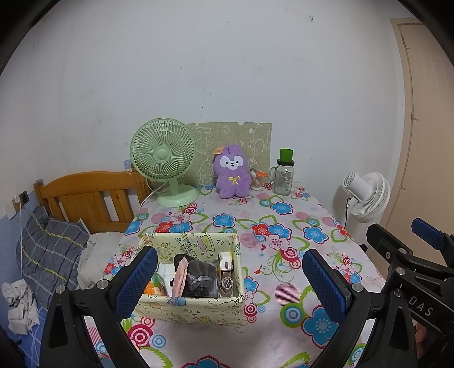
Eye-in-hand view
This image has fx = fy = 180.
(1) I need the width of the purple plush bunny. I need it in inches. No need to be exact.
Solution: 5
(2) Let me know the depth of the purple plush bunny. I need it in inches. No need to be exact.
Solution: 27
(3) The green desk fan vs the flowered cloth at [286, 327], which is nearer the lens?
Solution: flowered cloth
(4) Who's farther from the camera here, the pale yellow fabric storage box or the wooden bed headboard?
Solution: wooden bed headboard
